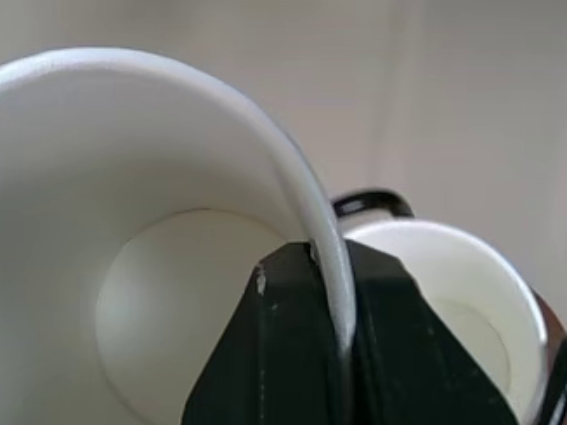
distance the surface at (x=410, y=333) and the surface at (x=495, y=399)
1.0 centimeters

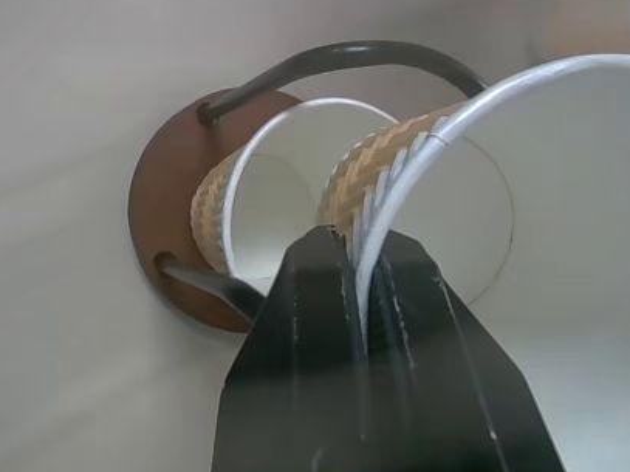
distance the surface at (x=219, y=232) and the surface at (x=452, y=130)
14.9 centimeters

